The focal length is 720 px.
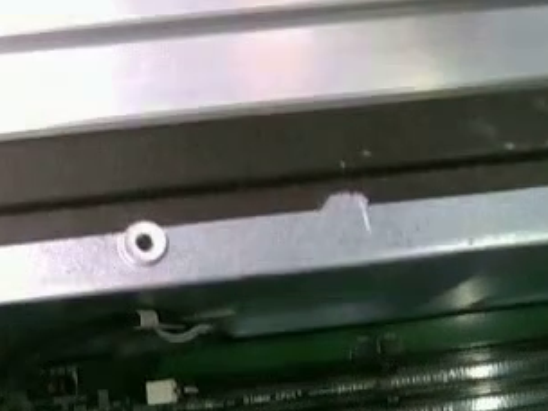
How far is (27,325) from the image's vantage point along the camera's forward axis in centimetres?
15.4

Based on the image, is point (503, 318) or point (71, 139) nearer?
point (71, 139)

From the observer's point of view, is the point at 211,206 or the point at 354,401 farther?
the point at 354,401

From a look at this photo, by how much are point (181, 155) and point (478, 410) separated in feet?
0.570

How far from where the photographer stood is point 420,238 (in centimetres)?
8.2

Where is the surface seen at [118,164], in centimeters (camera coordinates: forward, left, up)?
(8.0, 1.8, 0.5)

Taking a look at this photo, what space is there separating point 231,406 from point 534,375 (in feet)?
0.314

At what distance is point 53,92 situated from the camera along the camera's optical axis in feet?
0.867

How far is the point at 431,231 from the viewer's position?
0.270 feet

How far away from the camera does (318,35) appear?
283 millimetres

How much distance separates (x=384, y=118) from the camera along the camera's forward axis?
0.275 feet

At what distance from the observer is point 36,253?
77 millimetres

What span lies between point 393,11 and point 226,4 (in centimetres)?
6.6

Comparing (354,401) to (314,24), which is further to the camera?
(314,24)

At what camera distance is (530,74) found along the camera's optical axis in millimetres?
288

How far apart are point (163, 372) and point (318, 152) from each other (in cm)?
15.3

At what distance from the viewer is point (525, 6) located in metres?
0.296

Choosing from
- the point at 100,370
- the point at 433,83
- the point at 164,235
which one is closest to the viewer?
the point at 164,235

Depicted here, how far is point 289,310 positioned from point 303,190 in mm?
136

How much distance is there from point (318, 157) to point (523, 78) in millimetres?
229

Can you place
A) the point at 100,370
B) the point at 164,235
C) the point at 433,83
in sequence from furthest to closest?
the point at 433,83 > the point at 100,370 > the point at 164,235

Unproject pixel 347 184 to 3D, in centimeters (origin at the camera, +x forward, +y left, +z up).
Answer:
(8.3, -0.8, 0.2)

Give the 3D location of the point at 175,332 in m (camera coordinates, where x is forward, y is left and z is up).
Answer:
(0.201, 0.028, -0.036)
